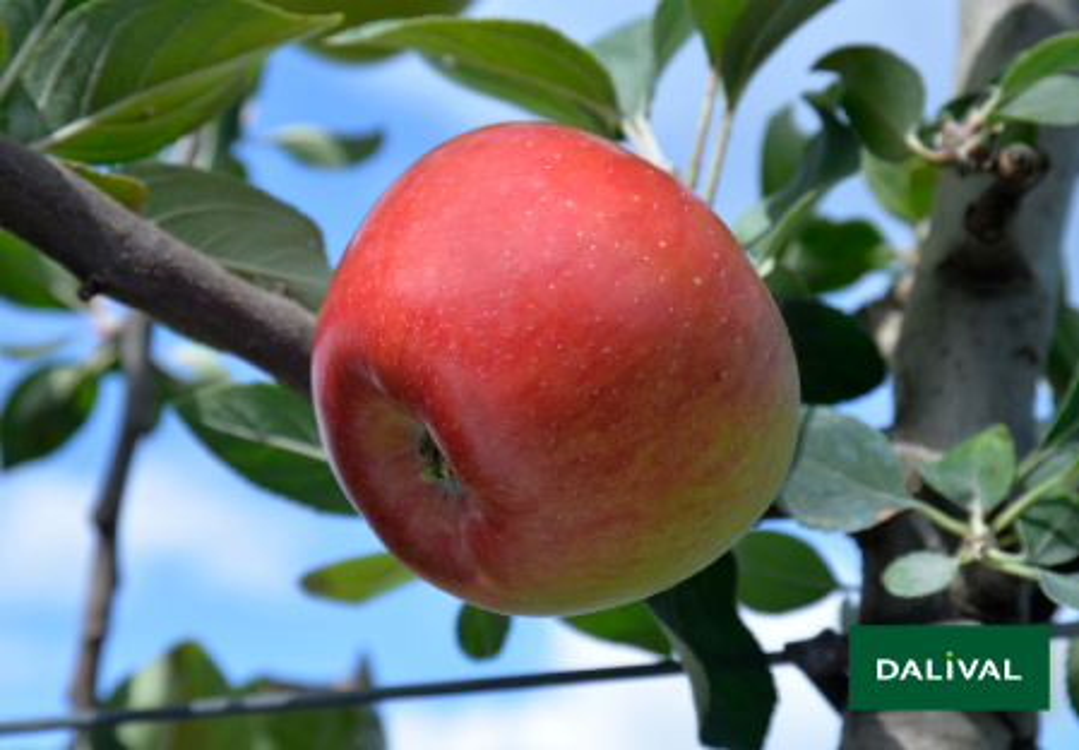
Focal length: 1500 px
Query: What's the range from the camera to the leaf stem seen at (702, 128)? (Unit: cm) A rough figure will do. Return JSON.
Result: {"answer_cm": 29}
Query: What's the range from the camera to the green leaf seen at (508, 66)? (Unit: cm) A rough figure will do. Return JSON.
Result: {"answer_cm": 28}
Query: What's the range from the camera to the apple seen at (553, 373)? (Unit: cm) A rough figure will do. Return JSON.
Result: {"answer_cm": 21}
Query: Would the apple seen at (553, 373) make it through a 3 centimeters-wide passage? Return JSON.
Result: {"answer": false}
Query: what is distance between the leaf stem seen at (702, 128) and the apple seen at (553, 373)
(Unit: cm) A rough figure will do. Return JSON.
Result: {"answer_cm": 10}
